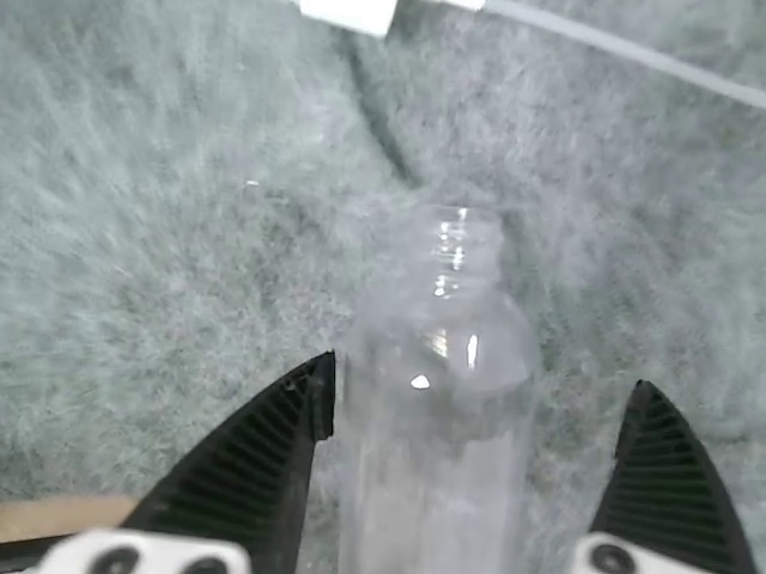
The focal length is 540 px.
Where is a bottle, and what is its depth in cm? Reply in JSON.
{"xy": [439, 358], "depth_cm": 12.8}
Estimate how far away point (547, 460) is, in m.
0.150
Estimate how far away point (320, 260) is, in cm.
13.0
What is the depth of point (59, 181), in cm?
12.0
